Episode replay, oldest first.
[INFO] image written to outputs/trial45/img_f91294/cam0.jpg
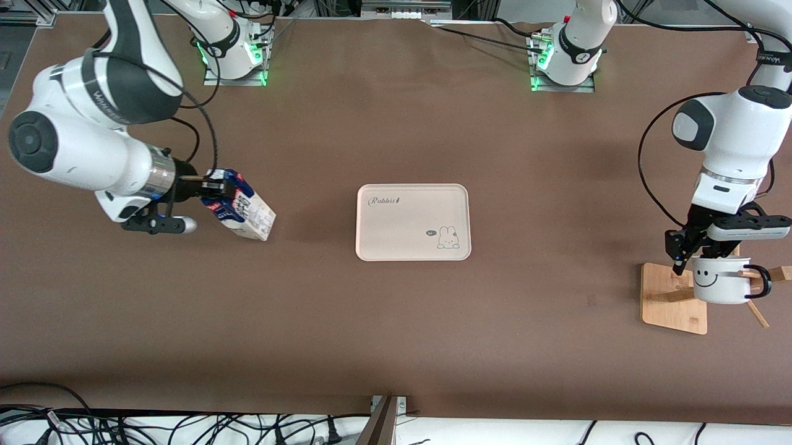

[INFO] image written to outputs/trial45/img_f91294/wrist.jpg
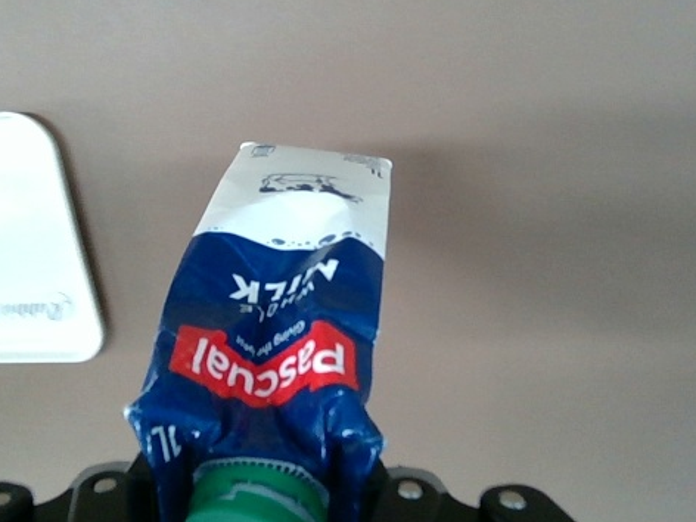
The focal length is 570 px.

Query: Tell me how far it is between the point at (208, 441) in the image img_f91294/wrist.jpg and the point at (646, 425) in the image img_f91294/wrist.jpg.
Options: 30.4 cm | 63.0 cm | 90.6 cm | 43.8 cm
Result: 43.8 cm
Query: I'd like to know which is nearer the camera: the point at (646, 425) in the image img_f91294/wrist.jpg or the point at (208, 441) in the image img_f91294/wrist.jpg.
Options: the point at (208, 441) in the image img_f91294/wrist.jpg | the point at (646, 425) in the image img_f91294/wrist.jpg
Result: the point at (208, 441) in the image img_f91294/wrist.jpg
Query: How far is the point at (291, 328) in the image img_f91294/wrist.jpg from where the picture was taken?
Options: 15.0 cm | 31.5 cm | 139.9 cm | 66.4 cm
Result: 15.0 cm
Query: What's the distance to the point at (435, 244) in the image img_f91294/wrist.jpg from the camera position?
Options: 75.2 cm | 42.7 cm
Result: 42.7 cm
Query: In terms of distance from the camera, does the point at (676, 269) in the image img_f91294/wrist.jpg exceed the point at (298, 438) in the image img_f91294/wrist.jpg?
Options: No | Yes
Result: Yes
